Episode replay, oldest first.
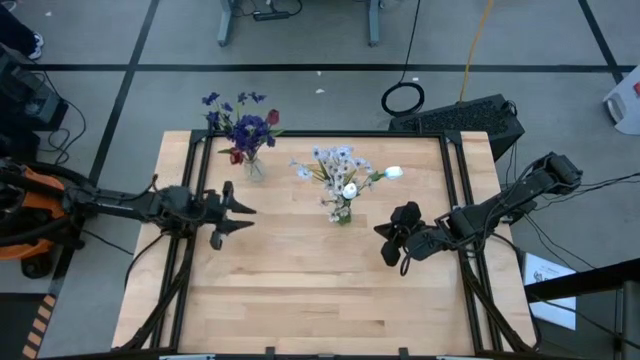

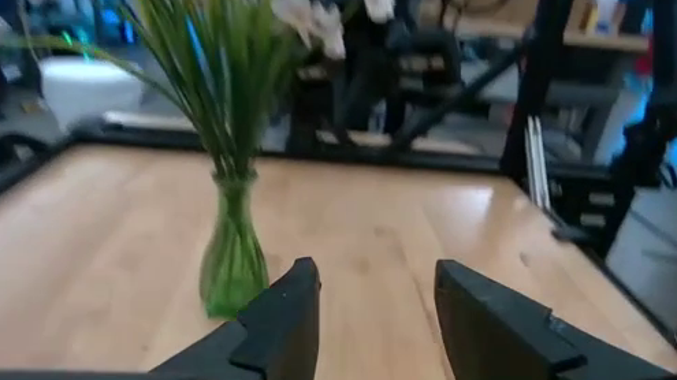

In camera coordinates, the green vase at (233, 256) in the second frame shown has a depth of 38.0 centimeters.
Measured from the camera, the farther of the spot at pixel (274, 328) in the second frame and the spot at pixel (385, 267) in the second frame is the spot at pixel (385, 267) in the second frame.
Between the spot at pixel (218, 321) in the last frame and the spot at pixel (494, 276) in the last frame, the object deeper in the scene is the spot at pixel (494, 276) in the last frame.
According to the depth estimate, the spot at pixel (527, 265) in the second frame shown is 50.5 centimeters from the camera.
